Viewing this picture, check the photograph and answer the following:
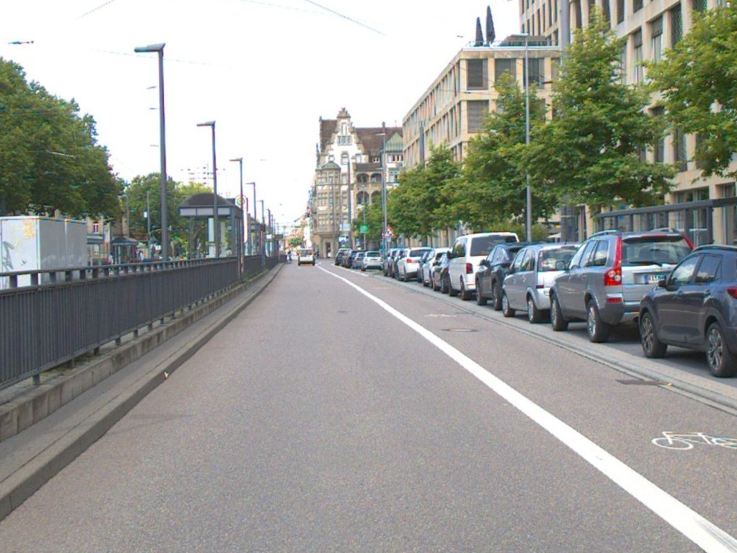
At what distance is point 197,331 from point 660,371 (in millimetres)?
8753

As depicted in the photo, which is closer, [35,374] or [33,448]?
[33,448]

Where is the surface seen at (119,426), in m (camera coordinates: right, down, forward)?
(-2.07, 1.18, 9.62)

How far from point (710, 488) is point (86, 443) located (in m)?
4.51

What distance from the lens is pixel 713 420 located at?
33.8 feet

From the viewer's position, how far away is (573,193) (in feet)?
123

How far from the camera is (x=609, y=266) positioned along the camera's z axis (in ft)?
61.4

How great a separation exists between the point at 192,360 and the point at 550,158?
24.5m

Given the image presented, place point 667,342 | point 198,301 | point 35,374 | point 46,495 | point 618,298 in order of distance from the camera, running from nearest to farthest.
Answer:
point 46,495, point 35,374, point 667,342, point 618,298, point 198,301

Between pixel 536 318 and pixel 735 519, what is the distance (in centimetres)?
1822

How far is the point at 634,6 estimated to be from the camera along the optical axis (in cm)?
5474

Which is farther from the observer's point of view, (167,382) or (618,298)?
(618,298)

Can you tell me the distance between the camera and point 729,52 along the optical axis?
72.2ft

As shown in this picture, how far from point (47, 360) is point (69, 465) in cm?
268

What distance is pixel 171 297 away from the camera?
1937 cm

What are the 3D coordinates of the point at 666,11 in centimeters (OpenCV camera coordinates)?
(1269, -1076, 4897)

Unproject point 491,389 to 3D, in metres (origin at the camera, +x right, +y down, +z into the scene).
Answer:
(1.32, 1.16, 12.49)

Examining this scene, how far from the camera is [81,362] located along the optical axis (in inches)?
453

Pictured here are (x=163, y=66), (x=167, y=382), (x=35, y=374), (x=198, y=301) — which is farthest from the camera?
(x=198, y=301)

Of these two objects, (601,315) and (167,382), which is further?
(601,315)

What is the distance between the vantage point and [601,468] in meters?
7.82

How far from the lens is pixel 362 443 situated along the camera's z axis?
8747mm

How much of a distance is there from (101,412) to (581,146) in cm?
2896
